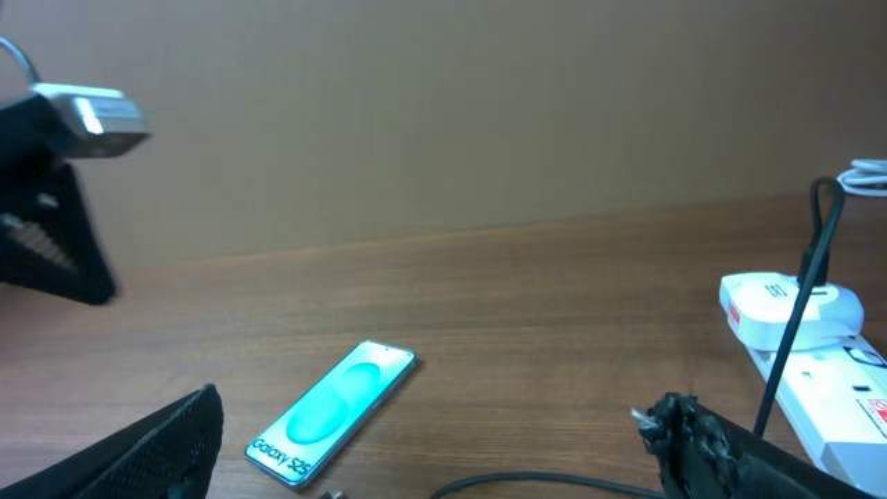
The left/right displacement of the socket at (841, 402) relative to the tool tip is 23 cm right.
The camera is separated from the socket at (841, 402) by 25 cm.
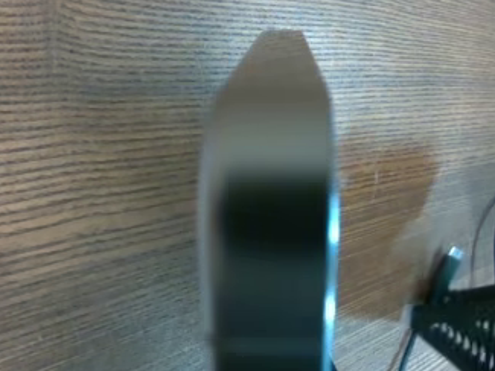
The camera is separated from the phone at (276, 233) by 5 cm.
